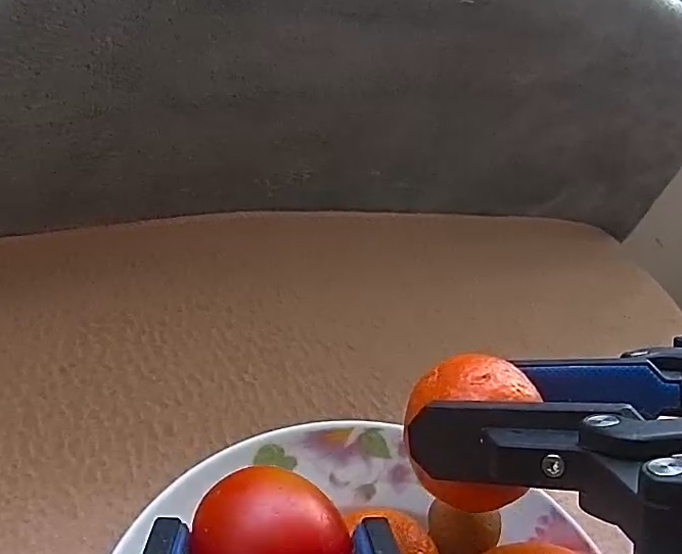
Judging by depth only, is the spot at 658,380 nearer to the viewer than the spot at 671,201? True or false?
=> true
Judging by depth only, is the spot at 239,299 nearer to the viewer than the spot at 530,236? True or false?
=> true
Judging by depth only, is the spot at 284,354 nearer to the viewer than the spot at 64,27? True or false?
=> false
If I'm looking through this camera, how far away is the spot at 230,305?
=> 262 mm
The spot at 239,299 to the spot at 64,27, how far?
=> 135 mm
Q: distance between the spot at 284,354 and the spot at 230,305?
=> 32 mm
